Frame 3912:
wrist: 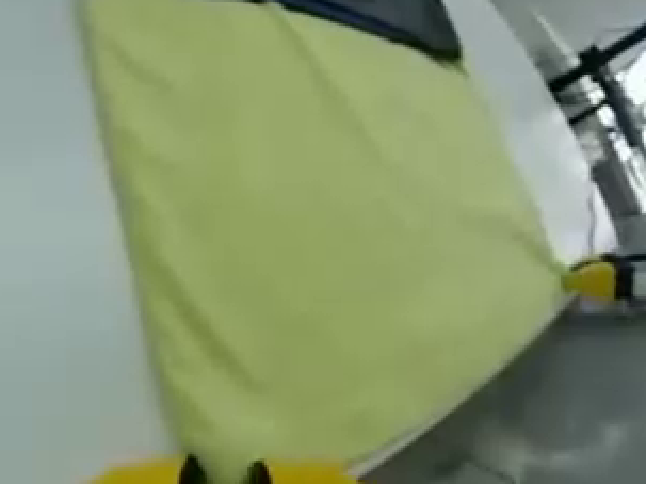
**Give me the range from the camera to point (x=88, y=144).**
approximately 5.1 inches

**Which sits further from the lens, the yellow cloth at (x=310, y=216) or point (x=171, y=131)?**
the yellow cloth at (x=310, y=216)

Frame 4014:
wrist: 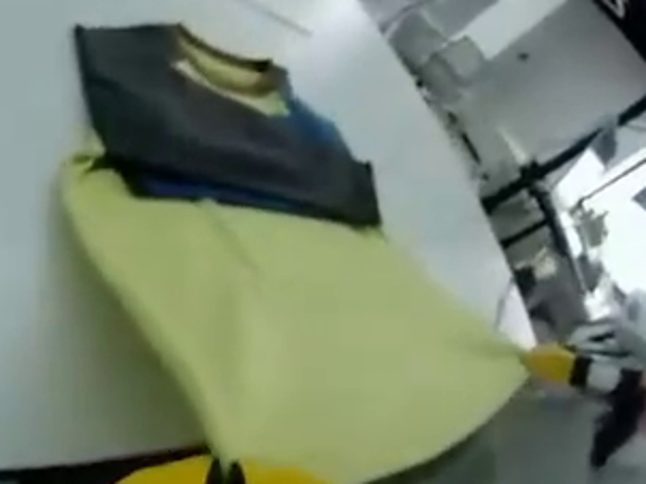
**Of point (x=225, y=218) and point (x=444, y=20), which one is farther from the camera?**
point (x=444, y=20)

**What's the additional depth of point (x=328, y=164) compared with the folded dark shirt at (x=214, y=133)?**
approximately 4.2 inches

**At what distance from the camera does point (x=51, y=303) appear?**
approximately 7.9 inches

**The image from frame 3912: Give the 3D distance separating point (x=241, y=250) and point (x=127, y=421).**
approximately 2.7 inches

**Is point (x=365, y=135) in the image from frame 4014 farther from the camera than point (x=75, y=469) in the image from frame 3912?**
yes

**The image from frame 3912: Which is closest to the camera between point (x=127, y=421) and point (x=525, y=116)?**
point (x=127, y=421)

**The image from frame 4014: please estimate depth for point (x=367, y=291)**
approximately 13.9 inches

